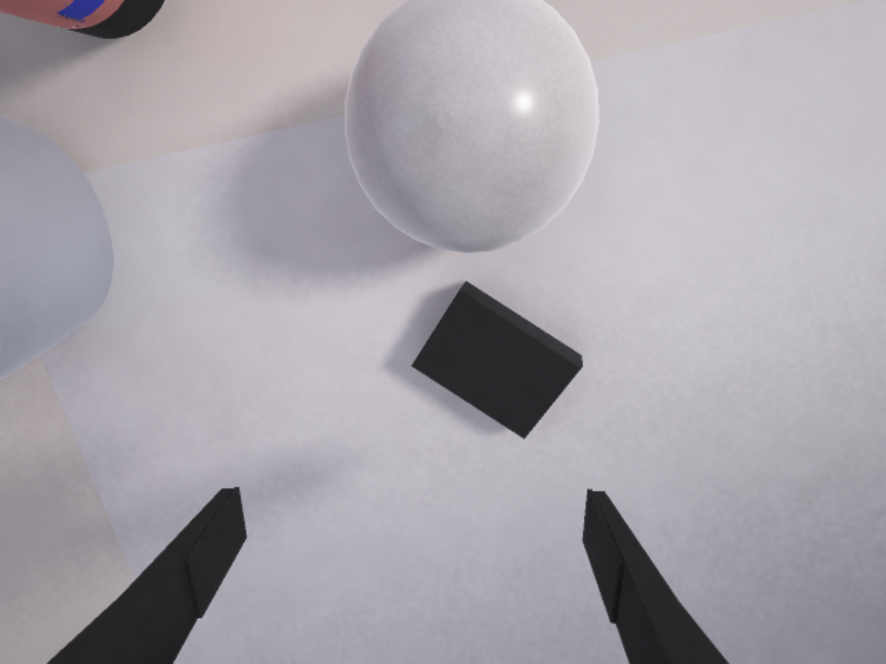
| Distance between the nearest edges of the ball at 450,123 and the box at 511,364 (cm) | 2.1 cm |
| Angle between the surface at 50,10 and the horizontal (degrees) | 90 degrees |
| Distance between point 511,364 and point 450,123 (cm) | 9.4 cm |
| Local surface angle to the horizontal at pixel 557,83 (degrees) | 48 degrees |
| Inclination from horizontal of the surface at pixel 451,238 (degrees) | 56 degrees |
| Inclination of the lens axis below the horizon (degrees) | 68 degrees |
